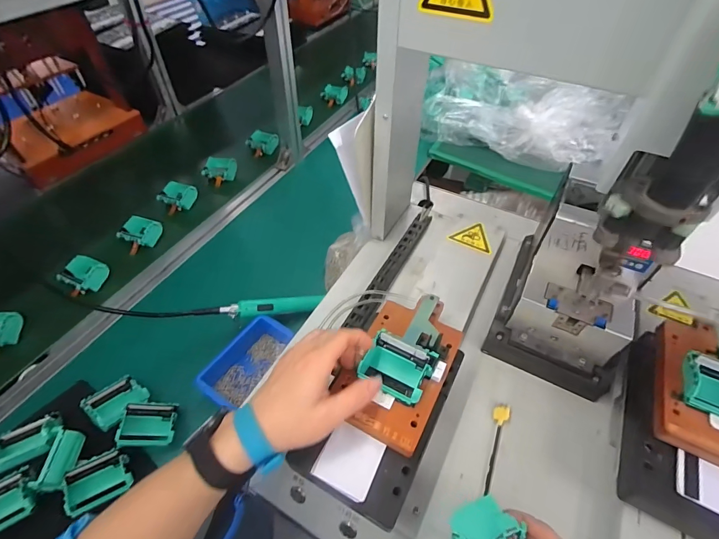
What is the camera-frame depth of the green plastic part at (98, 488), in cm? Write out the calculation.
Edges: (63, 507), (131, 472)
Physical size across the view ≈ 9.9 cm
Size in pixels = √((131 - 63)² + (507 - 472)²) = 76 px
Focal length ≈ 370 px
Distance = focal length · physical size / size in pixels = 370 · 9.9 / 76 = 48.2 cm
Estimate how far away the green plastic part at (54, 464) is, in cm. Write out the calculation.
Edges: (76, 431), (42, 492)
Physical size across the view ≈ 9.0 cm
Size in pixels = √((76 - 42)² + (492 - 431)²) = 70 px
Distance = focal length · physical size / size in pixels = 370 · 9.0 / 70 = 47.6 cm
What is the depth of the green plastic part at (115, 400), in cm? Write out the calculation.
Edges: (90, 420), (139, 383)
Physical size across the view ≈ 8.9 cm
Size in pixels = √((139 - 90)² + (420 - 383)²) = 61 px
Distance = focal length · physical size / size in pixels = 370 · 8.9 / 61 = 54.0 cm
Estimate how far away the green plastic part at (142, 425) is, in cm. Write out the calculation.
Edges: (116, 431), (174, 431)
Physical size across the view ≈ 8.3 cm
Size in pixels = 174 - 116 = 58 px
Distance = focal length · physical size / size in pixels = 370 · 8.3 / 58 = 52.9 cm
